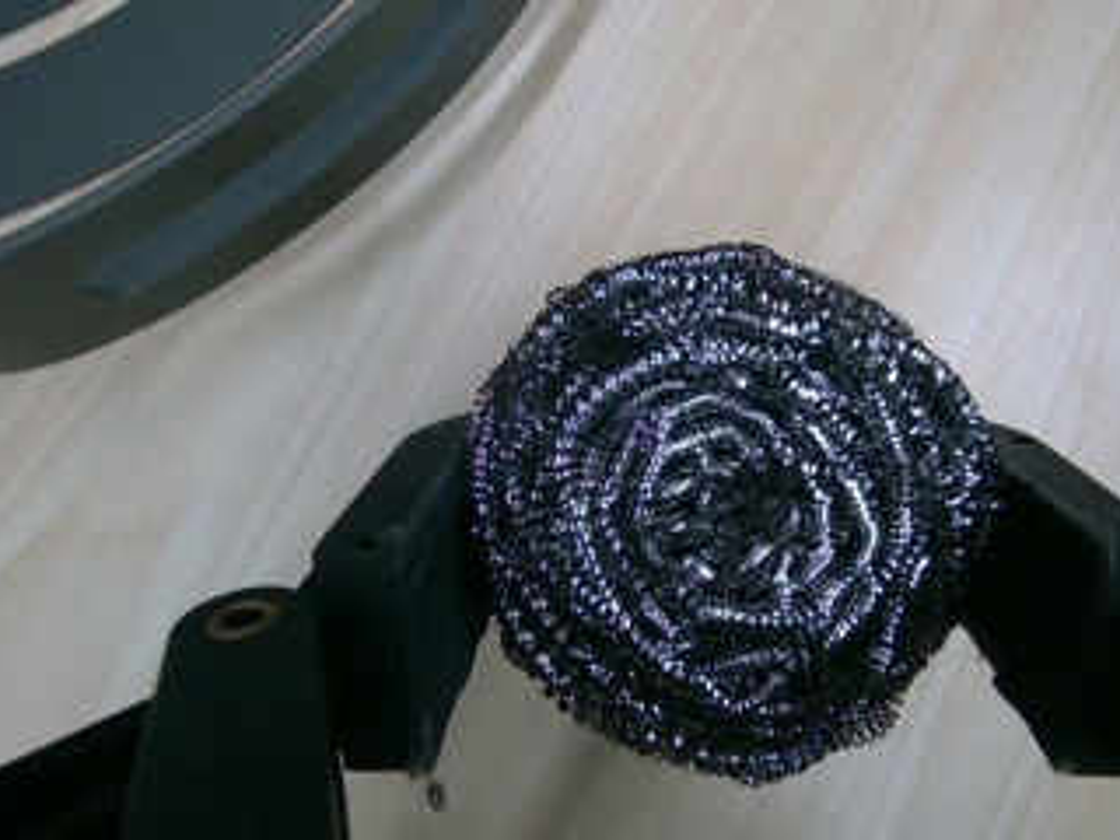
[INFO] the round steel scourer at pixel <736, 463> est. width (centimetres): 5.5
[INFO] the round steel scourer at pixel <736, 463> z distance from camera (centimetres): 7.7
